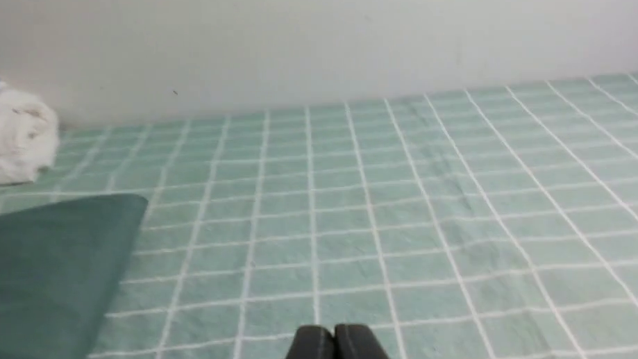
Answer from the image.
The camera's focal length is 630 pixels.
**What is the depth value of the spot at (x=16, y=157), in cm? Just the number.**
68

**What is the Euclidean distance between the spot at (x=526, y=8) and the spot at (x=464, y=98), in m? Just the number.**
0.12

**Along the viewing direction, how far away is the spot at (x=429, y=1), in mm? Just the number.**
736

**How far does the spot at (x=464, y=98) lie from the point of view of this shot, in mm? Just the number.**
762

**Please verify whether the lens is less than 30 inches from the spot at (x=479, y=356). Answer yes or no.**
yes

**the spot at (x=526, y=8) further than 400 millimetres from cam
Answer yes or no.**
yes

